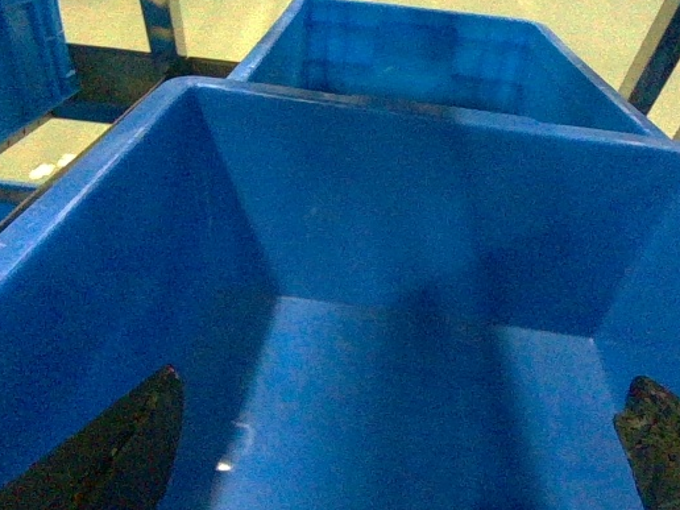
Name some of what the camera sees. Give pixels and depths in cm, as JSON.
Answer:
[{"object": "large blue crate", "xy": [96, 244], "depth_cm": 24.2}]

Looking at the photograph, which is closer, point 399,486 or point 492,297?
point 399,486

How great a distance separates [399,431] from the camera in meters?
0.349

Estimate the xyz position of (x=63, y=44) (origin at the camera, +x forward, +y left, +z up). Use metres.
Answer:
(0.734, 0.373, 0.286)

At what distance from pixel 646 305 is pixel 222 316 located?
30.9 centimetres

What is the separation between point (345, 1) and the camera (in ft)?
2.331

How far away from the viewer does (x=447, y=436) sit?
1.140ft

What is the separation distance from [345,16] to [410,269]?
0.454 m

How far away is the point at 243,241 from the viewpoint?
40.6 centimetres

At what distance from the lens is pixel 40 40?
2.256 feet

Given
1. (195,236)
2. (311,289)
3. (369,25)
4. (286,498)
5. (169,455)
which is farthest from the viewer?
(369,25)

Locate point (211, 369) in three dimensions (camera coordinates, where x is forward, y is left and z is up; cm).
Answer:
(37.6, 9.0, -8.2)

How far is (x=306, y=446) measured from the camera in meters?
0.334

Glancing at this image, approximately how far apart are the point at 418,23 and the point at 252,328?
51.6 centimetres

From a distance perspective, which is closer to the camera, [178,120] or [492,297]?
[178,120]

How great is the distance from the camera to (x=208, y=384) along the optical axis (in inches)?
14.45

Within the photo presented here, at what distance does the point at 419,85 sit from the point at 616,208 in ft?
1.500

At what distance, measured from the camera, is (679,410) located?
8.4 cm
